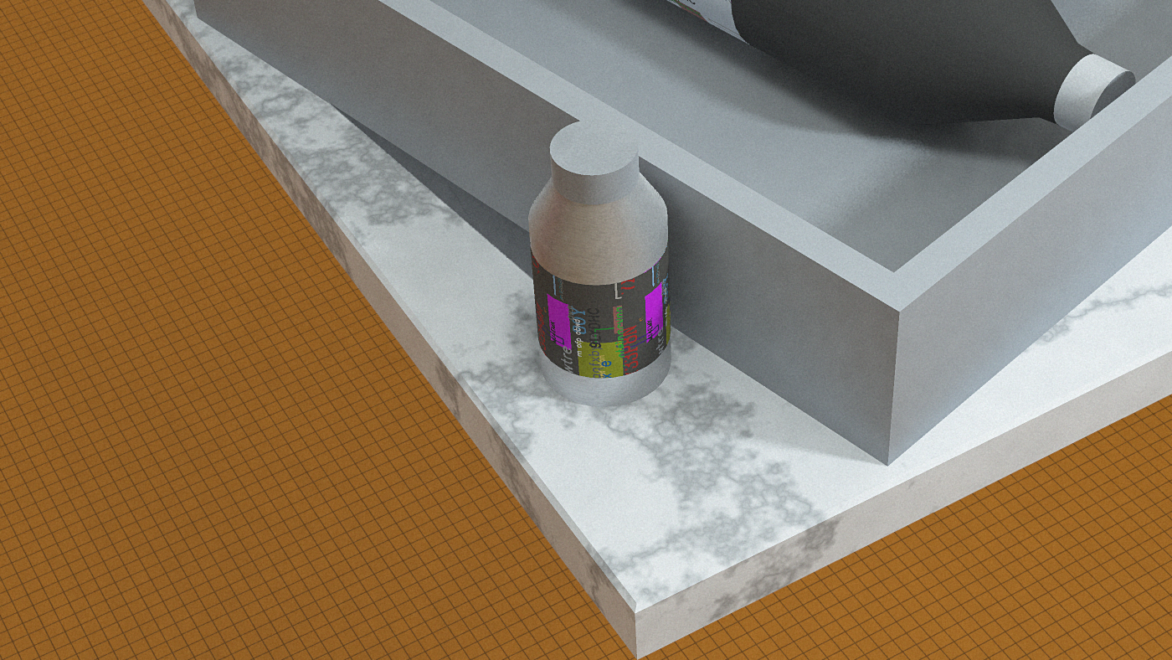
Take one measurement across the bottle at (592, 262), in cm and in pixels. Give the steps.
Physical size ≈ 4.8 cm
Edges: (531, 265), (668, 260)
Apparent size = √((668 - 531)² + (265 - 260)²) = 137 px
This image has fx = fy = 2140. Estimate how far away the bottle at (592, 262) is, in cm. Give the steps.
Distance from the camera = focal length × physical size / apparent size = 2140 × 4.8 / 137 = 75.0 cm
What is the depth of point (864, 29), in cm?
83.2
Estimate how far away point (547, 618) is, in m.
1.76
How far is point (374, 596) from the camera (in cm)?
178.4
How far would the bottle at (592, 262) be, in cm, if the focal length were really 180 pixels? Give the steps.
Distance from the camera = focal length × physical size / apparent size = 180 × 4.8 / 137 = 6.3 cm
